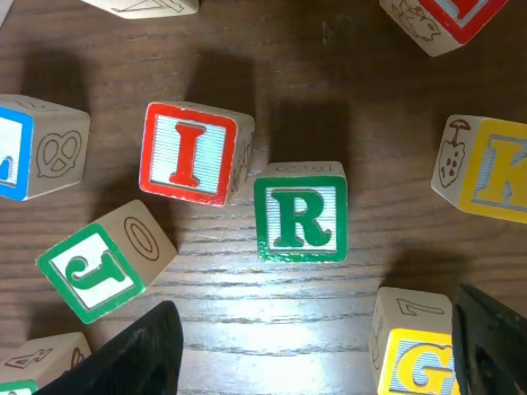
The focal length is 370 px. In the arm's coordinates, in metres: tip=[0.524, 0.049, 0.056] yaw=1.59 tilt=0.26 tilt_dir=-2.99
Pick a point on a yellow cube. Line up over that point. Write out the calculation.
Yellow cube: at (502, 163)
Where the gripper would land: (312, 247)
Gap right in the image: about 0.060 m
Gap up in the image: about 0.040 m
Image right, in the arm's axes = (cos(yaw), sin(yaw)) = (cos(1.59), sin(1.59)) = (-0.019, 1.000)
Image up, in the arm's axes = (-sin(yaw), cos(yaw)) = (-1.000, -0.019)
Move = gap right * image right + gap up * image up = 0.060 * (-0.019, 1.000) + 0.040 * (-1.000, -0.019) = (-0.041, 0.059) m
New position = tip + move = (0.524, 0.049) + (-0.041, 0.059) = (0.483, 0.108) m
Length of the move = sqrt((-0.041)^2 + 0.059^2) = 0.072 m
Lined up to begin with (within 0.02 m)? 0.072 >= 0.02, so no
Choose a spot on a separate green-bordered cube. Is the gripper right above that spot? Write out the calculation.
Separate green-bordered cube: at (90, 274)
Where the gripper would land: (312, 247)
Gap right in the image: about -0.077 m
Gap up in the image: about -0.001 m
Image right, in the arm's axes = (cos(yaw), sin(yaw)) = (cos(1.59), sin(1.59)) = (-0.019, 1.000)
Image up, in the arm's axes = (-sin(yaw), cos(yaw)) = (-1.000, -0.019)
Move = gap right * image right + gap up * image up = -0.077 * (-0.019, 1.000) + (-0.001) * (-1.000, -0.019) = (0.002, -0.077) m
New position = tip + move = (0.524, 0.049) + (0.002, -0.077) = (0.526, -0.028) m
Length of the move = sqrt(0.002^2 + (-0.077)^2) = 0.077 m
Lined up (within 0.02 m)? 0.077 >= 0.02, so no
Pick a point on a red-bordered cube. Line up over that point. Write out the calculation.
Red-bordered cube: at (199, 135)
Where the gripper would land: (312, 247)
Gap right in the image: about -0.035 m
Gap up in the image: about 0.048 m
Image right, in the arm's axes = (cos(yaw), sin(yaw)) = (cos(1.59), sin(1.59)) = (-0.019, 1.000)
Image up, in the arm's axes = (-sin(yaw), cos(yaw)) = (-1.000, -0.019)
Move = gap right * image right + gap up * image up = -0.035 * (-0.019, 1.000) + 0.048 * (-1.000, -0.019) = (-0.047, -0.036) m
New position = tip + move = (0.524, 0.049) + (-0.047, -0.036) = (0.477, 0.013) m
Length of the move = sqrt((-0.047)^2 + (-0.036)^2) = 0.059 m
Lined up to begin with (within 0.02 m)? 0.059 >= 0.02, so no
